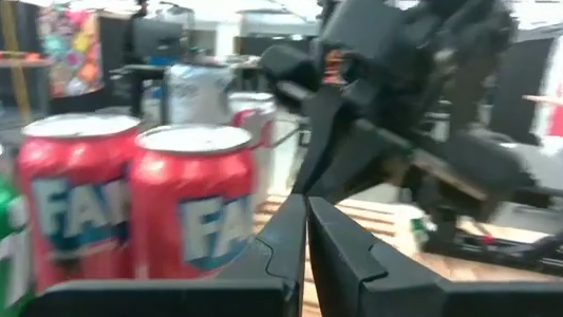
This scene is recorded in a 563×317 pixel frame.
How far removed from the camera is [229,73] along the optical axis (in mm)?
307

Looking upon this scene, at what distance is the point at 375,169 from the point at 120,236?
0.154m

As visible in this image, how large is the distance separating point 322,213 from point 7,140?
4018 millimetres

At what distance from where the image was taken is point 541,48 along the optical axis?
12.436ft

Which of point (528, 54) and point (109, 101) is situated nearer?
point (528, 54)

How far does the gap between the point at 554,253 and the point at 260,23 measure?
15.552ft

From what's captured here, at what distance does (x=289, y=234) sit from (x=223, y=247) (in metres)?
0.094

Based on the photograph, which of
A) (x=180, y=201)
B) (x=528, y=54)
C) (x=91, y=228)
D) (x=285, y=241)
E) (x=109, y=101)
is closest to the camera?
(x=285, y=241)

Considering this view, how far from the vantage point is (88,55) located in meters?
4.544

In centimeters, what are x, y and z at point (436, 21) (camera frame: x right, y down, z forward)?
(7.6, -6.7, 16.6)

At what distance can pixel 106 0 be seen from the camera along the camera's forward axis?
474.9 cm

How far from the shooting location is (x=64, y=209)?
0.164m

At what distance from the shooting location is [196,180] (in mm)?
151

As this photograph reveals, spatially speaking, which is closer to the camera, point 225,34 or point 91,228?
point 91,228

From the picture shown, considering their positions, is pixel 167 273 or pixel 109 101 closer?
pixel 167 273

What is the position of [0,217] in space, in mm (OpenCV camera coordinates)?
(-94, 20, 113)

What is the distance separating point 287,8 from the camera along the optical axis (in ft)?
15.409

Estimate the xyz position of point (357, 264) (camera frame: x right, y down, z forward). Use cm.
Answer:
(1.4, 2.0, 6.4)

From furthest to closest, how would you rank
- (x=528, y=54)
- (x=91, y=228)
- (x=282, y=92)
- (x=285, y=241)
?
(x=528, y=54), (x=282, y=92), (x=91, y=228), (x=285, y=241)

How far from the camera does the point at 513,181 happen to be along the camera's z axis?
0.561 feet

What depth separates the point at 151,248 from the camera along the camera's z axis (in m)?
0.163

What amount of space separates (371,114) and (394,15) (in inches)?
2.49

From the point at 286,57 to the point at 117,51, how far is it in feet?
15.928
